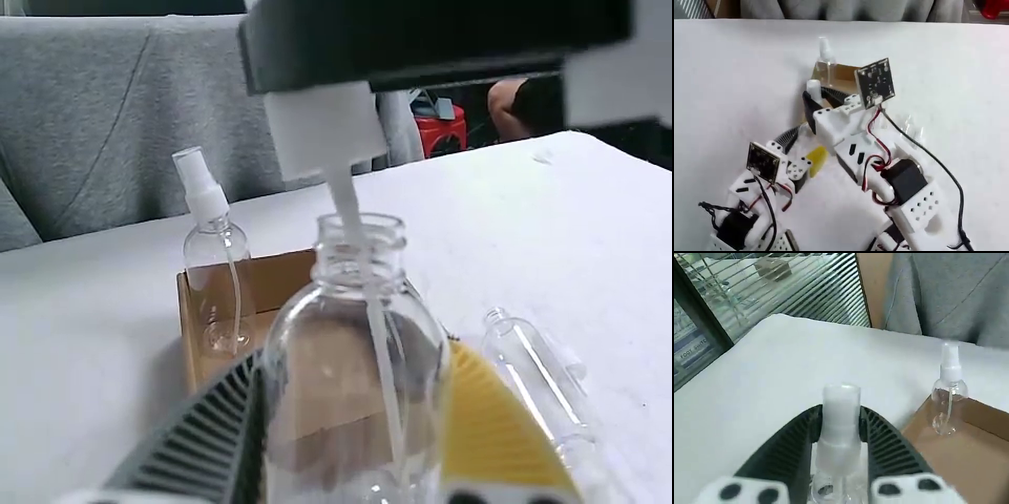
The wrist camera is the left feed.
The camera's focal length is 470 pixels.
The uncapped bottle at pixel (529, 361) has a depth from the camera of 38.4 cm.
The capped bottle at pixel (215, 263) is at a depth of 32.0 cm.
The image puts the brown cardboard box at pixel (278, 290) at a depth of 40.8 cm.
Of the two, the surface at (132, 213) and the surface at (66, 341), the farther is the surface at (132, 213).
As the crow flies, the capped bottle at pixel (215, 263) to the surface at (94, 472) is 15.1 cm.
